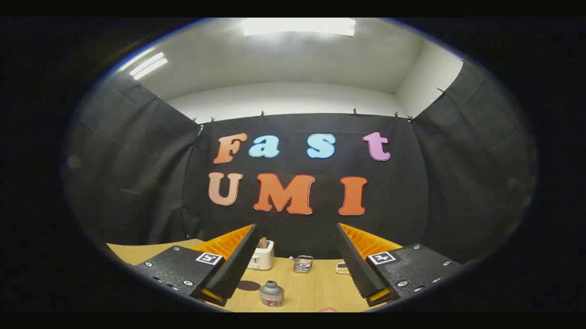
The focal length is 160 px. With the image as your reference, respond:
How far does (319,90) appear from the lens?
72.03 inches

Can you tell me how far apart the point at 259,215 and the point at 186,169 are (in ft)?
2.478

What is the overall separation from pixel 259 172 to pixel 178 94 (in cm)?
230.4

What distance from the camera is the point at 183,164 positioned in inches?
41.95

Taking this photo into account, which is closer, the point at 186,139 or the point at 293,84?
the point at 186,139

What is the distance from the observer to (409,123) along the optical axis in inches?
41.47

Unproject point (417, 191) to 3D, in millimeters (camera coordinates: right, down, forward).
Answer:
(892, 208, 853)

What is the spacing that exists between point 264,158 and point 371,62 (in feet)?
6.305

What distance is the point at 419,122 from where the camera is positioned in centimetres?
97.5

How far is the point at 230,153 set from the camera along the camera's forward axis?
114.8cm

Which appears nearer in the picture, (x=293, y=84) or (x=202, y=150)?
(x=202, y=150)

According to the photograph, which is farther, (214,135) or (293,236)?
(214,135)

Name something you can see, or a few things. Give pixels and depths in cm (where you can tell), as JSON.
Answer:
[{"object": "bottle", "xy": [272, 294]}, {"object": "wooden table", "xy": [313, 290]}, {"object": "coaster", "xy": [248, 285]}, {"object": "white toaster", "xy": [261, 256], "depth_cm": 60.7}, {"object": "cup", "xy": [302, 264]}]

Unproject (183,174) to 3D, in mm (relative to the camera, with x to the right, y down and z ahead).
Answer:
(-866, 76, 1039)

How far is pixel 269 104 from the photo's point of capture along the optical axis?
174.6 cm

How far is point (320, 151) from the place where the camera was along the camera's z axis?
1049 millimetres

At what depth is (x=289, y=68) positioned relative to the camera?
1.661 m

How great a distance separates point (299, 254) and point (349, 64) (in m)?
2.317
